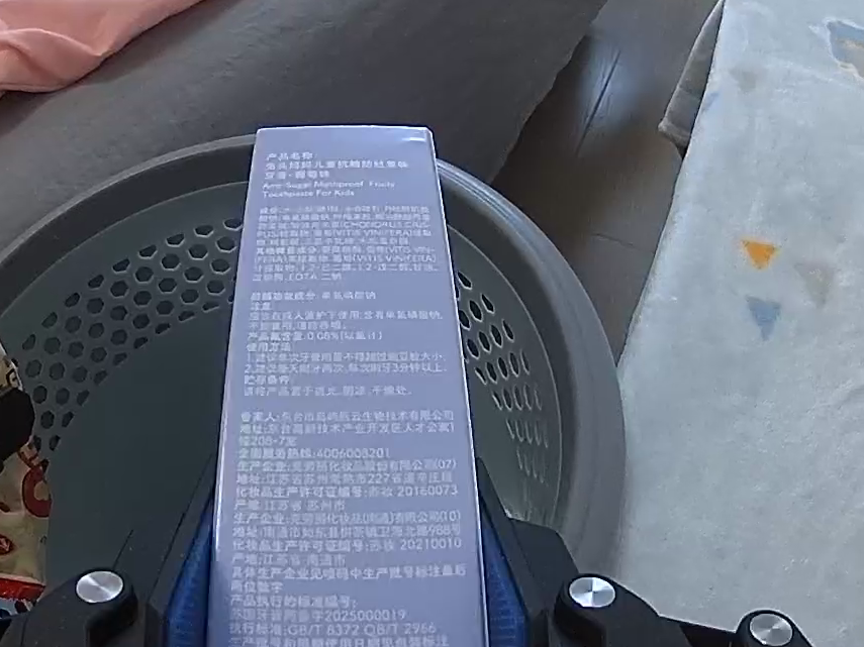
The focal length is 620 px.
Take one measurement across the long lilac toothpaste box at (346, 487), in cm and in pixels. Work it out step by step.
Actual size: about 4.3 cm
Edges: (217, 487), (475, 487)
Apparent size = 475 - 217 = 258 px
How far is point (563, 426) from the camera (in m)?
0.163
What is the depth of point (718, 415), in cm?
16.3
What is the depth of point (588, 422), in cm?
15.1
